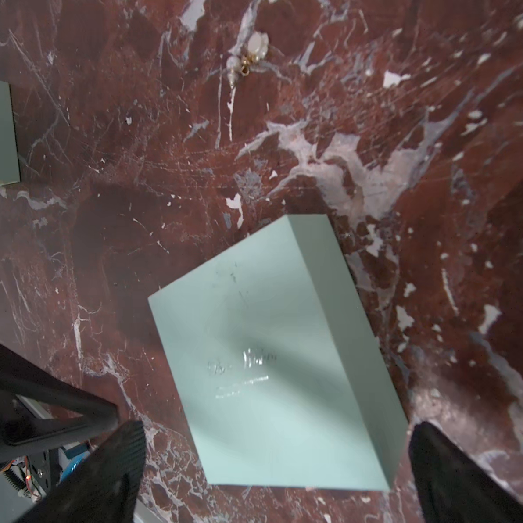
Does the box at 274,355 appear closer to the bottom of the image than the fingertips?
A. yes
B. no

B.

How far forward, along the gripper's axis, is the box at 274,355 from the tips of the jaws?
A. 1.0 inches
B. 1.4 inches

A.

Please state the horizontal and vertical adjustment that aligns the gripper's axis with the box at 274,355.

0.1 inches left and 0.3 inches up

